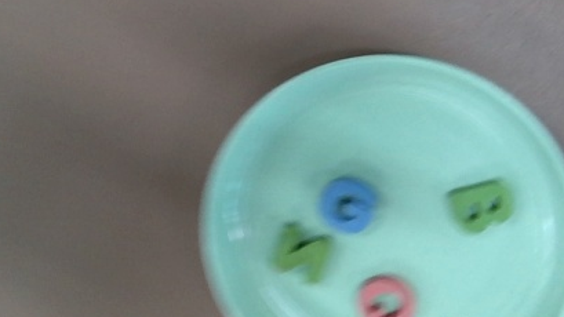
Judging from the image, the green p-like letter located at (483, 204) is about 3.2 cm long.
The green plate located at (421, 130) appears at a camera distance of 29.0 cm.
The green p-like letter located at (483, 204) is roughly 2.3 cm across.
